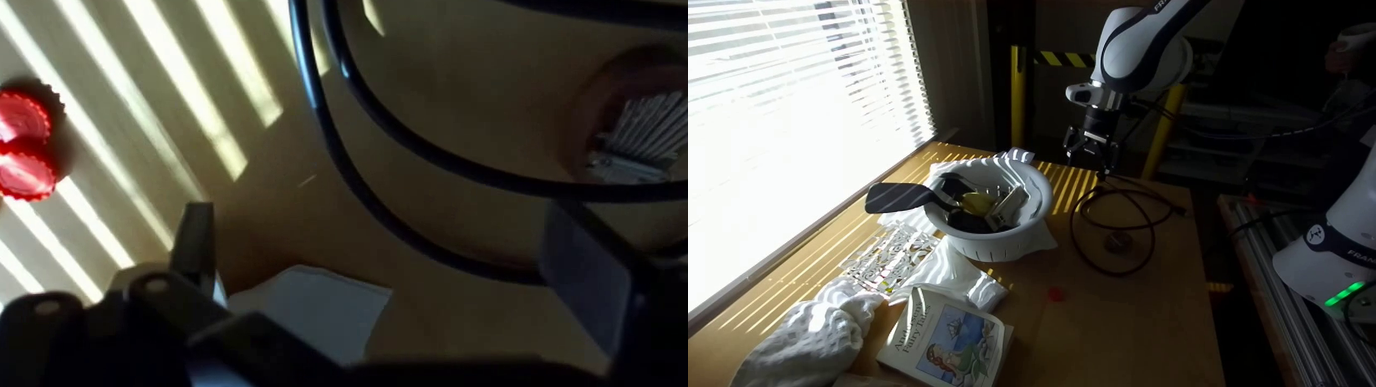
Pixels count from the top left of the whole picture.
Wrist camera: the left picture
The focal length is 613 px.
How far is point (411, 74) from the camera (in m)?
0.273
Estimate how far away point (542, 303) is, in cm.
34.6
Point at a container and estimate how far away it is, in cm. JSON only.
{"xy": [623, 71], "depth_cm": 26.2}
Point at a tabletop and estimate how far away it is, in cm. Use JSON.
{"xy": [480, 83], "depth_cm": 27.6}
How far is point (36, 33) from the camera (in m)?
0.259
